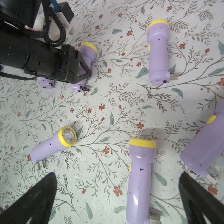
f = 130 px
### Which direction and how far sideways to align the fingertips with the plug at <84, 89>, in mm? No need to be exact.
left 92

### From the tips of the fingers, how far forward along the approach axis is the plug at <84, 89>, in mm? No need to be exact. Number only.
257

